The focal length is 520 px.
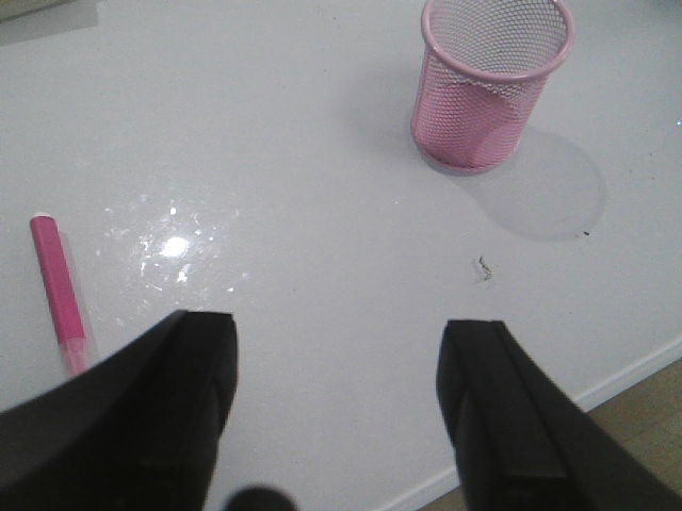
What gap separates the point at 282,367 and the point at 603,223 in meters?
0.24

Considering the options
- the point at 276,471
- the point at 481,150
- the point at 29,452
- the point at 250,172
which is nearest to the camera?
the point at 29,452

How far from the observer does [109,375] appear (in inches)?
3.33

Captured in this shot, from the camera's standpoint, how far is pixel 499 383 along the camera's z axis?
0.09 metres

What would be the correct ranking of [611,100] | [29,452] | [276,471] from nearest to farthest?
[29,452] → [276,471] → [611,100]

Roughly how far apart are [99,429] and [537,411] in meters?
0.07

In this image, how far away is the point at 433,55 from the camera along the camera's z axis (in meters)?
0.30

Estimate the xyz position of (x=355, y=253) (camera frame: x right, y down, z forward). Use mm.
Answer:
(9, 15, 352)

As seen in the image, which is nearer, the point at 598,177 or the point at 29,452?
the point at 29,452

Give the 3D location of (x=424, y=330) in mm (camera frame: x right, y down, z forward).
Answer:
(52, 62, 327)

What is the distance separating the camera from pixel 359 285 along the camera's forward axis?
34.1cm

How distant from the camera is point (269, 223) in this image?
36.3 centimetres

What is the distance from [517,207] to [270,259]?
0.575 feet

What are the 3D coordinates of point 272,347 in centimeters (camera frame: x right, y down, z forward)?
(-4.3, 7.2, 32.3)

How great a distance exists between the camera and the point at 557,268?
0.34m

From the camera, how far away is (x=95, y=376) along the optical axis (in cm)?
8.4

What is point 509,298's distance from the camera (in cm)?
33.6

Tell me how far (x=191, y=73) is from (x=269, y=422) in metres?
0.28

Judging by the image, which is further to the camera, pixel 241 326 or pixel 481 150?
pixel 481 150

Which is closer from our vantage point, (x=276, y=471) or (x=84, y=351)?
(x=276, y=471)

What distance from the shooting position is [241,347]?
0.32m

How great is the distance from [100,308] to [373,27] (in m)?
0.31

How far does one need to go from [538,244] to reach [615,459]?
0.30 meters
